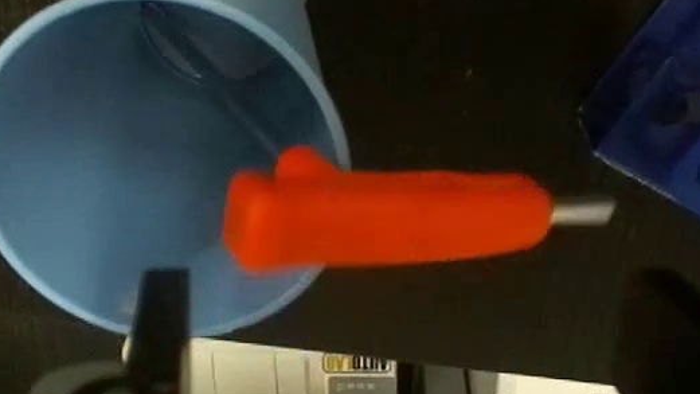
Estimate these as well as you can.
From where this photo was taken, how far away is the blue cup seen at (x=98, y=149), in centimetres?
~26.2 centimetres
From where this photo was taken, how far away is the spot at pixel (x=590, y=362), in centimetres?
~40.2 centimetres
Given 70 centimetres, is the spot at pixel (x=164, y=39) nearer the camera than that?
Yes
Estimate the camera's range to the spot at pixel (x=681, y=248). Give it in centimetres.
~37.3 centimetres
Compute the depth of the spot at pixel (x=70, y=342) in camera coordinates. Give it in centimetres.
~156.2 centimetres
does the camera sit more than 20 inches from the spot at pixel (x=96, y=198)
No
